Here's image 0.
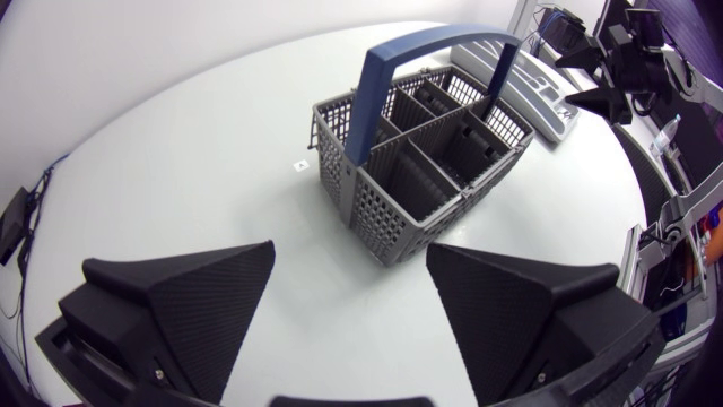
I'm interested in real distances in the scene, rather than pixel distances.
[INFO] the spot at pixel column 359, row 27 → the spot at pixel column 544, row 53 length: 1.100 meters
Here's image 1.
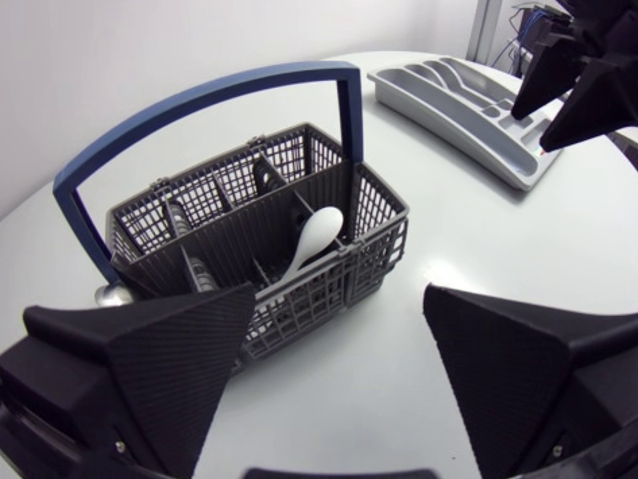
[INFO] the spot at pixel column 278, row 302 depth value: 0.198 meters
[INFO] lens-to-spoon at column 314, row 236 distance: 0.218 meters
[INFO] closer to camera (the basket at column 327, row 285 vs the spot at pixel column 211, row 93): the spot at pixel column 211, row 93
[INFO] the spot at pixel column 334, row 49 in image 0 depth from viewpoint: 0.536 meters
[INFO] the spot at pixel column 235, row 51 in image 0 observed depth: 0.502 meters
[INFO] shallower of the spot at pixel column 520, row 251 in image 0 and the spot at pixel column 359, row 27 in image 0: the spot at pixel column 520, row 251 in image 0
